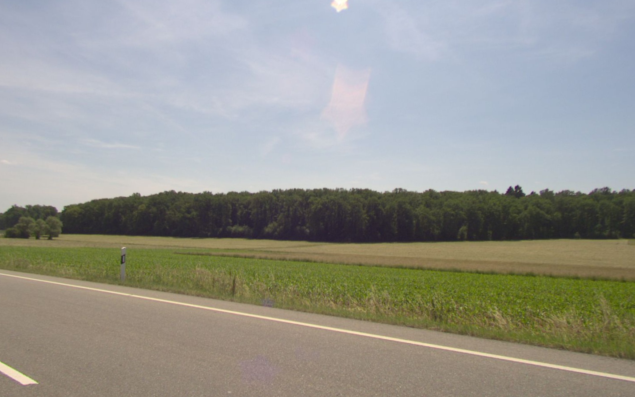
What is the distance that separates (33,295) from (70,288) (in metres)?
1.55

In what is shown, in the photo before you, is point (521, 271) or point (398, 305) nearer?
point (398, 305)

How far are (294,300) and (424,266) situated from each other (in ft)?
154

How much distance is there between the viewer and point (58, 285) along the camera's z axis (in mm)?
11867

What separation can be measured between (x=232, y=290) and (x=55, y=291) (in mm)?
4494

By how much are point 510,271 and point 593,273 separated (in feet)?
26.7

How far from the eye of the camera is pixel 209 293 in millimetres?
11929

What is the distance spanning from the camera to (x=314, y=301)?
633 inches

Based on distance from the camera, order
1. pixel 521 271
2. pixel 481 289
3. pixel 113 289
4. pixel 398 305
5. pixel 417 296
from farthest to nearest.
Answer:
1. pixel 521 271
2. pixel 481 289
3. pixel 417 296
4. pixel 398 305
5. pixel 113 289

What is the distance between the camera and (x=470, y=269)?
2286 inches

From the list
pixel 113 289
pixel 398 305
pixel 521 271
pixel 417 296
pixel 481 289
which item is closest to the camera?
pixel 113 289

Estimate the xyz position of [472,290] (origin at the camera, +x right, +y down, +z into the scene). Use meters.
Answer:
(8.63, 4.98, 25.56)

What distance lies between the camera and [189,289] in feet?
41.4

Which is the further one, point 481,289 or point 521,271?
point 521,271

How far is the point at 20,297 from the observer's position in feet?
31.3

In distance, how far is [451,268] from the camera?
5939 cm

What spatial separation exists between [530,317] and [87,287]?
12734mm

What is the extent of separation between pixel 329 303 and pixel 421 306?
3.80m

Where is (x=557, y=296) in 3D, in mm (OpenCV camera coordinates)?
(12146, 4854, 23690)

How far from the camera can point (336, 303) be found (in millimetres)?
17202

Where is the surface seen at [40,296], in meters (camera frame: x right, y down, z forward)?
(-6.53, 2.22, 9.78)

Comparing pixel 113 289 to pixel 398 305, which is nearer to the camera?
pixel 113 289

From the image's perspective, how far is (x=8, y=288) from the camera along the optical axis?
11354 mm
